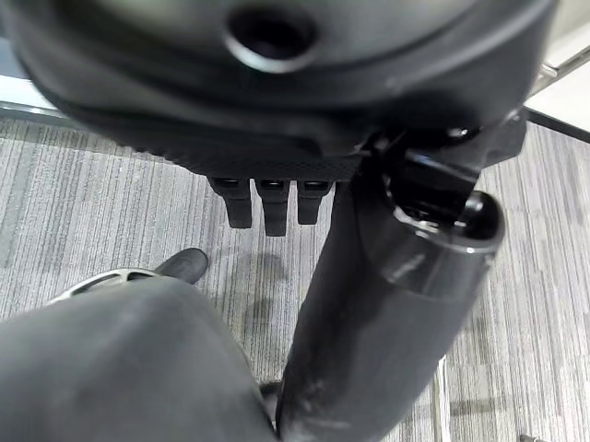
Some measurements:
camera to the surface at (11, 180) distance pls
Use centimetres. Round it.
51 centimetres.

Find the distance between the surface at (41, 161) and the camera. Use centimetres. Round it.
52 centimetres.

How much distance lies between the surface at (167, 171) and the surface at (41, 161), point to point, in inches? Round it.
9 inches.

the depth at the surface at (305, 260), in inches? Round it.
26 inches.

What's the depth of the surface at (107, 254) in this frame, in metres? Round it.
0.53 metres.

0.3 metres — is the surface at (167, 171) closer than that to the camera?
No.

